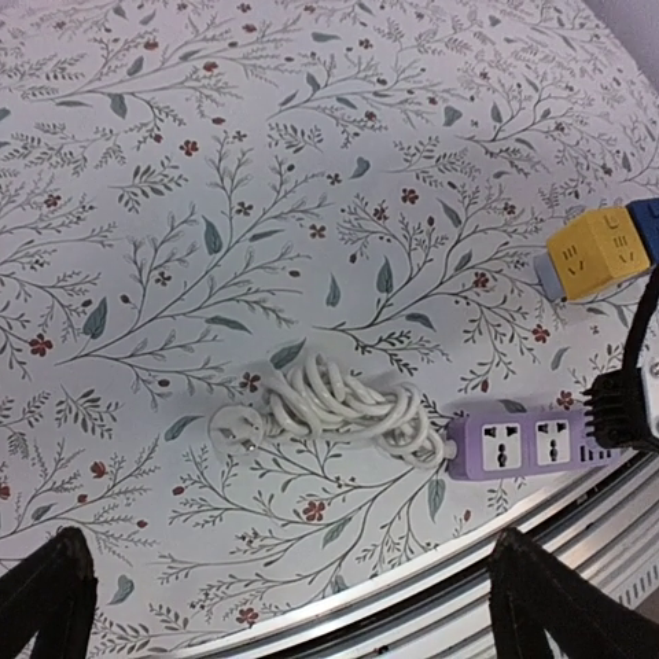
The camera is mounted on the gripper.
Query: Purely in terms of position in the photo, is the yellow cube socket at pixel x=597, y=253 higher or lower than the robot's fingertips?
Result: higher
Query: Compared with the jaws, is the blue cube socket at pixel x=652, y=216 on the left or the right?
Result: right
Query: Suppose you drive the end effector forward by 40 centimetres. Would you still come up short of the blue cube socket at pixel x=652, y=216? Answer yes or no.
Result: no
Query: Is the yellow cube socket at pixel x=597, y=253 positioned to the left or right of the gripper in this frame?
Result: right
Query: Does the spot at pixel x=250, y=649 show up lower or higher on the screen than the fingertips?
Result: lower
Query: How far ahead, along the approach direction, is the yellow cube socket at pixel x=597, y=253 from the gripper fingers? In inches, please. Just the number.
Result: 9.5
